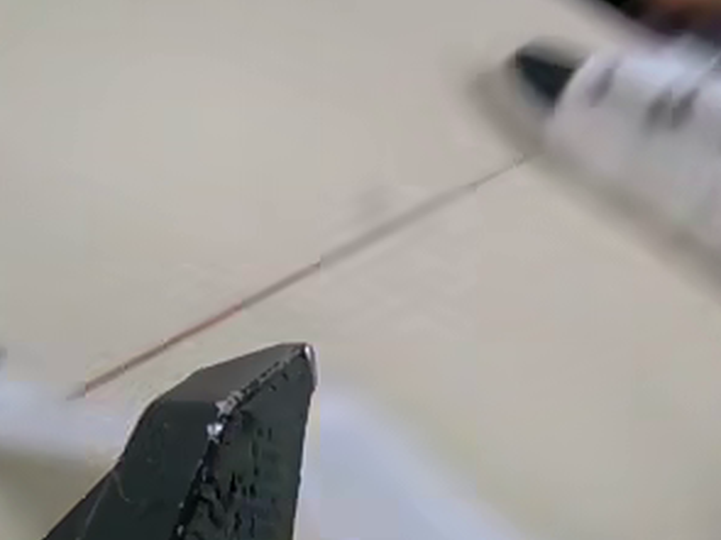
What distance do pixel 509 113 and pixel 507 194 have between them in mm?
74

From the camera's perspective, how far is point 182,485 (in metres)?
0.070

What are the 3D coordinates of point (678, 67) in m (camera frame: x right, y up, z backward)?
(0.151, 0.097, -0.446)

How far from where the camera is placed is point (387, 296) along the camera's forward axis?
34.9cm

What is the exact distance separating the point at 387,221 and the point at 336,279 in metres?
0.052

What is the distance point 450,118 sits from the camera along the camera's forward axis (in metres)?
0.478

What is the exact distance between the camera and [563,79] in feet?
1.567

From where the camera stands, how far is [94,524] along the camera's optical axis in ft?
0.226

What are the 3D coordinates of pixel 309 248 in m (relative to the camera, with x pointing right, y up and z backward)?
(-0.018, 0.008, -0.356)

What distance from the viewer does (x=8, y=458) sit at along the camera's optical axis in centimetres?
24.5

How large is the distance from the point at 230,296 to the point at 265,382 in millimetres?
233

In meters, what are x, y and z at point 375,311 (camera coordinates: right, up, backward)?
(0.006, -0.015, -0.340)

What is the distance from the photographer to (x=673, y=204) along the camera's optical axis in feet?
1.474

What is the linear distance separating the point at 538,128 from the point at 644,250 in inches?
3.26

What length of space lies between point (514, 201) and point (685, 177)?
0.277 feet

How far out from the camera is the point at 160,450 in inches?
2.93

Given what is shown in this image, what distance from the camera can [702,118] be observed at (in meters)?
0.434
